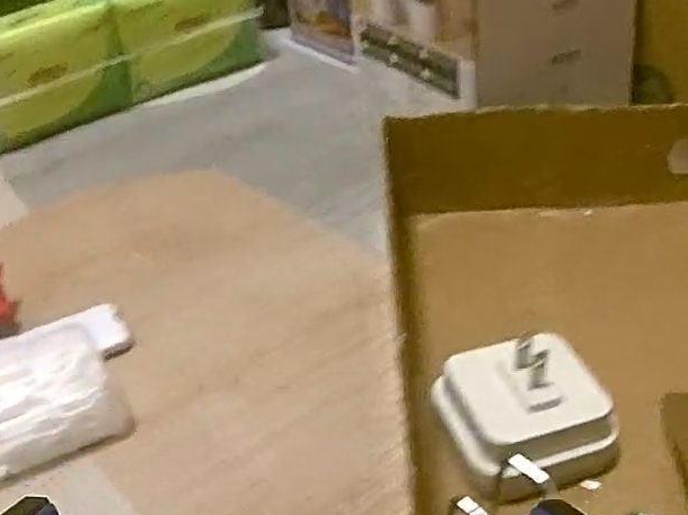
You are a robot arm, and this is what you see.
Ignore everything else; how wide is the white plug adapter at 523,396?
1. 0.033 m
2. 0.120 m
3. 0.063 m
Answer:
3.
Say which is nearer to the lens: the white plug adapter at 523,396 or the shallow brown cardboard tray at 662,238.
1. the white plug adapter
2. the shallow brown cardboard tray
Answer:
1.
